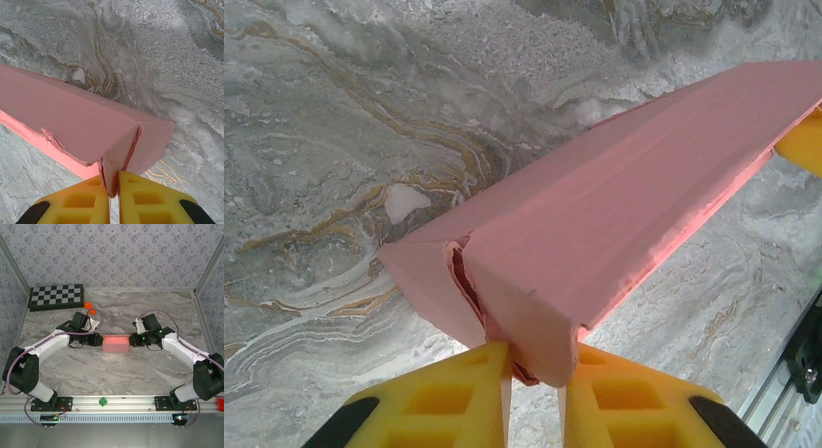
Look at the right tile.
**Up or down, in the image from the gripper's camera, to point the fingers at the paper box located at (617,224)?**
up

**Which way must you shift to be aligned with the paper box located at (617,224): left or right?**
right

